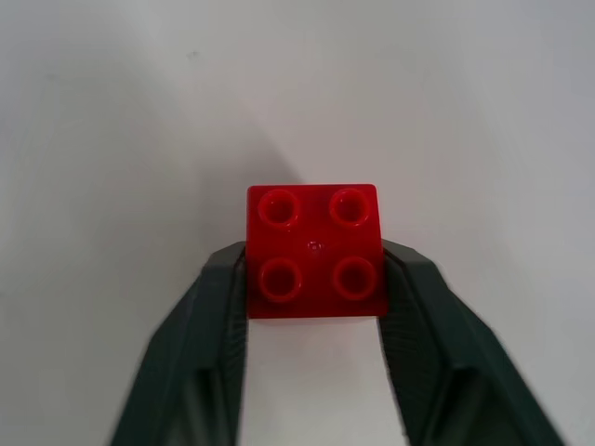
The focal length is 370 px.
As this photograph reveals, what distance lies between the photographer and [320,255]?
0.083 m

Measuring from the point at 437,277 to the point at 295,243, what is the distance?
1.22 inches

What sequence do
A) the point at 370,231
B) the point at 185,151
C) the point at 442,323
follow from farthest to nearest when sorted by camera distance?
the point at 185,151 → the point at 370,231 → the point at 442,323

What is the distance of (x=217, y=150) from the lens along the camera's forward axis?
130 mm

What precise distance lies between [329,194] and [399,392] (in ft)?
0.148

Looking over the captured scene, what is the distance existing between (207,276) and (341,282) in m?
0.029

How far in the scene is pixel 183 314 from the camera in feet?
0.214

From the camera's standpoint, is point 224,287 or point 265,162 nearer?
point 224,287

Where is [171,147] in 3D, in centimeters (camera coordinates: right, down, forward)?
(-4.3, -2.6, 13.0)

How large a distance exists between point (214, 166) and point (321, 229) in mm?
59

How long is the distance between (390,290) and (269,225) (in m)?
0.030

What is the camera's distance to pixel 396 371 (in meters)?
0.076

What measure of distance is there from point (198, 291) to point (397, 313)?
0.130 feet

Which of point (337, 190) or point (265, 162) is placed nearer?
point (337, 190)

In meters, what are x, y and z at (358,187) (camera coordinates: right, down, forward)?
(0.015, -0.008, 0.087)

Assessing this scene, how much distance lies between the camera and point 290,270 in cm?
8.1

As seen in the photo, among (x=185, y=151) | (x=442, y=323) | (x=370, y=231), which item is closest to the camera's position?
(x=442, y=323)

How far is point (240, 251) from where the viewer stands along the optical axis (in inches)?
3.39

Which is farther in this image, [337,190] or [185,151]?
[185,151]

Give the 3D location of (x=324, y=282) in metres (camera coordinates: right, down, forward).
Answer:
(0.007, 0.014, 0.082)

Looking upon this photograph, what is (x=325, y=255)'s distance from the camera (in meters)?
0.083

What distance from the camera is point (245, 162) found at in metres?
0.129

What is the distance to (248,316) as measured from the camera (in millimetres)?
82
